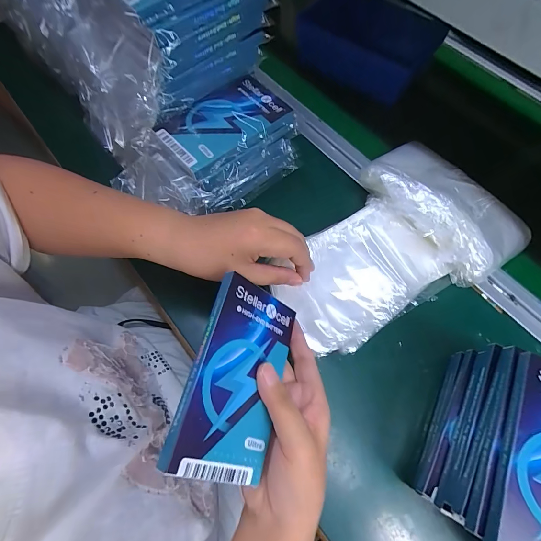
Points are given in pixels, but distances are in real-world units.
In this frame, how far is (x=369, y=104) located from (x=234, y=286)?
0.462m

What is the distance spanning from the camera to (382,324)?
0.333 m

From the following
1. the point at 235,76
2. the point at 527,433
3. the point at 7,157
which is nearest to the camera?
the point at 527,433

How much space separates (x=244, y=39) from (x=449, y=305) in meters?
0.364

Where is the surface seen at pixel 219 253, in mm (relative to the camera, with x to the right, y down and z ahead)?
(-41, -14, 245)

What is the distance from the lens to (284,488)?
8.01 inches

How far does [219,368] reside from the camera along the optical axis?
20.6 cm

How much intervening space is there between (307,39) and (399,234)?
0.308 metres

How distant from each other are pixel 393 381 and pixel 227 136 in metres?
0.304

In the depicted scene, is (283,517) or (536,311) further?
(536,311)

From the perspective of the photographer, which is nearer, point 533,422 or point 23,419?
point 23,419

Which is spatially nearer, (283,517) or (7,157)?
(283,517)

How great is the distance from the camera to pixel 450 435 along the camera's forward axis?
260 millimetres

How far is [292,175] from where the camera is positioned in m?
0.411

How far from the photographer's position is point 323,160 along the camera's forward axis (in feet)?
1.336

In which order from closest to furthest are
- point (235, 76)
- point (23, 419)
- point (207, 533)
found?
1. point (23, 419)
2. point (207, 533)
3. point (235, 76)

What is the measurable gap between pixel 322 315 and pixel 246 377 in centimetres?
13.1

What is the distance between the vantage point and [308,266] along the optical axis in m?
0.274

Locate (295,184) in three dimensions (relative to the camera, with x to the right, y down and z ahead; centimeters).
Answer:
(3.4, -11.7, 41.4)

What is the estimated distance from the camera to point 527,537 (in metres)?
0.181

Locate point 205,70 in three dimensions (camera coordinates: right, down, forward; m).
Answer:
(-0.066, -0.204, 0.310)

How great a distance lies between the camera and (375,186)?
360 mm

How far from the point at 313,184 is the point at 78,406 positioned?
35.3 cm
